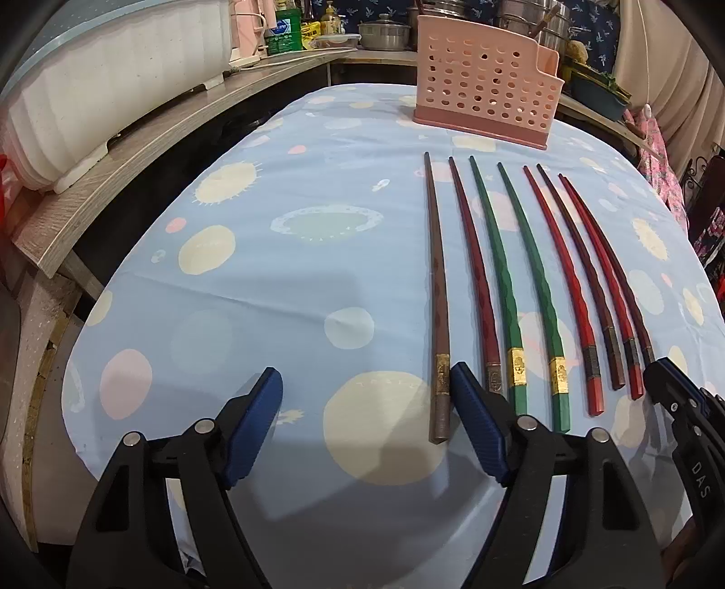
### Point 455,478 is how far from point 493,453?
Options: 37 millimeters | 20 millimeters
37 millimeters

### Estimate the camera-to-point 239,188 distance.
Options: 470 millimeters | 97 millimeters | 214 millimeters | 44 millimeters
214 millimeters

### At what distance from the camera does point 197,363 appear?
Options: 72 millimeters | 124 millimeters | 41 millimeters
124 millimeters

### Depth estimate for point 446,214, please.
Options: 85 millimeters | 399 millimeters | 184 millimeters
184 millimeters

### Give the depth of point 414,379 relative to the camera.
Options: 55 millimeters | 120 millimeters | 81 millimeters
120 millimeters

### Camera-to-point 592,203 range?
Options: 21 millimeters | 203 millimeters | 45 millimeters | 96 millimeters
203 millimeters

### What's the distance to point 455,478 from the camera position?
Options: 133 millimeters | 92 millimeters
92 millimeters

